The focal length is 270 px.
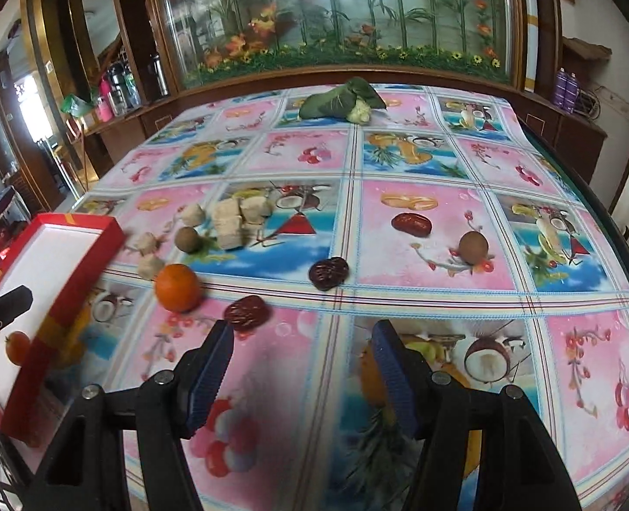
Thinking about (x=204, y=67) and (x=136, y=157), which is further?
(x=204, y=67)

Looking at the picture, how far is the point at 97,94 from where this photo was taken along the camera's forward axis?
1.187m

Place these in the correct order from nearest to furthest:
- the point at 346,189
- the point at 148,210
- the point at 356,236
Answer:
1. the point at 356,236
2. the point at 346,189
3. the point at 148,210

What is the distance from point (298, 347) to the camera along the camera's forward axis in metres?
0.148

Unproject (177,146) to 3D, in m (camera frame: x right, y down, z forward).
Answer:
(-0.244, -0.198, 0.412)

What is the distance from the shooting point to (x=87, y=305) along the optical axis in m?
0.179

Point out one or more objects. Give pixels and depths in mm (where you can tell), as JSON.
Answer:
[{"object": "bright cloth", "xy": [391, 161], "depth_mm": 284}, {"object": "green leafy vegetable", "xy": [340, 100], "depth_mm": 364}, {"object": "big glass panel", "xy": [340, 22]}, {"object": "red box", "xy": [73, 275], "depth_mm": 168}]

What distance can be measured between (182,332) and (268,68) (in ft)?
4.293

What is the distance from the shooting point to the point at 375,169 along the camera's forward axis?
0.890 ft

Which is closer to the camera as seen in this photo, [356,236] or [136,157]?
[356,236]

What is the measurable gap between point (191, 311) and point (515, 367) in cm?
21.6

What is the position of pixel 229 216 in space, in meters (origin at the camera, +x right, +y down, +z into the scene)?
(-0.070, -0.032, 0.213)

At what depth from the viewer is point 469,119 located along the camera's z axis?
375 millimetres

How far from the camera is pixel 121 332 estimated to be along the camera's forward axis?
16.0cm

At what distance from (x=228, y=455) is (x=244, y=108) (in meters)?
0.556

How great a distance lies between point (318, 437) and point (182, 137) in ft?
1.714

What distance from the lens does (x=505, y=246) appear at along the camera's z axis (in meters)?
0.183

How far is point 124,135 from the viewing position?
1.170 m
